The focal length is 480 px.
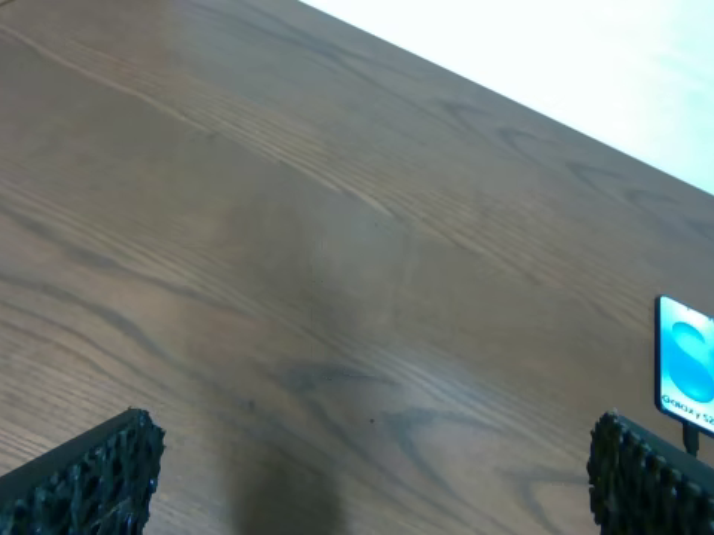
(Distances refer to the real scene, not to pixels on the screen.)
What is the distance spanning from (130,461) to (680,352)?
1.886 feet

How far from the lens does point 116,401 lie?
35.2 cm

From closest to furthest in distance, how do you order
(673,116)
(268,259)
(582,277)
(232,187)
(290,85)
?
(268,259), (232,187), (582,277), (290,85), (673,116)

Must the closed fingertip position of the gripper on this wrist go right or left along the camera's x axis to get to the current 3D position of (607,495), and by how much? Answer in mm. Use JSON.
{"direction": "right", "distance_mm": 42}

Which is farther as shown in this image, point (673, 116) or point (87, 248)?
point (673, 116)

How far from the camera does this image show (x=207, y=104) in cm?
55.2

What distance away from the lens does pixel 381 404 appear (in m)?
0.398

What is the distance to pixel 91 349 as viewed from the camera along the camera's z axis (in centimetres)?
36.8

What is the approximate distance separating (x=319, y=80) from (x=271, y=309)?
349 mm

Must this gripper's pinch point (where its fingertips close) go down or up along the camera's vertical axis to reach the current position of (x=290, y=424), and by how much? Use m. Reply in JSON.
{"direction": "down", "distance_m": 0.086}

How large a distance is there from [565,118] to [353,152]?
0.362m

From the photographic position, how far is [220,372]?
383 millimetres

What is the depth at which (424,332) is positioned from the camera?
0.449 m

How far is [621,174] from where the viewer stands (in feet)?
2.256

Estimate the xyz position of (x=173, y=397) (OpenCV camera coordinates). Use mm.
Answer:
(-136, 96, 363)

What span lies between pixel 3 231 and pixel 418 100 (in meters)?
0.497

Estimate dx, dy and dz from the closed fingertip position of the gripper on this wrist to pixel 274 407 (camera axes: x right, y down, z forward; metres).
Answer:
(-0.067, 0.075, 0.281)

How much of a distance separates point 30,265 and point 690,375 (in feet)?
2.065

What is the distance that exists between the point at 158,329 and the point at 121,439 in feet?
1.077

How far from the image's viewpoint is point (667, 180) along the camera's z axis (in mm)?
709

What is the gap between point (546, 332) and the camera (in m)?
0.485

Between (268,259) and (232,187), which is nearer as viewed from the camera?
(268,259)

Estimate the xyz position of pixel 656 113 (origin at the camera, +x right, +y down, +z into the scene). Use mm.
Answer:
(428, -220, 665)

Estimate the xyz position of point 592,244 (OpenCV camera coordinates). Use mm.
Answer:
(291, -28, 582)

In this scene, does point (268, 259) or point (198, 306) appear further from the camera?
point (268, 259)

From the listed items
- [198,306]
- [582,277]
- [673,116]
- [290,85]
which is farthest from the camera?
[673,116]

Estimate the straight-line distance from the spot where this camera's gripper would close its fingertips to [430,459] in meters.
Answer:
0.316
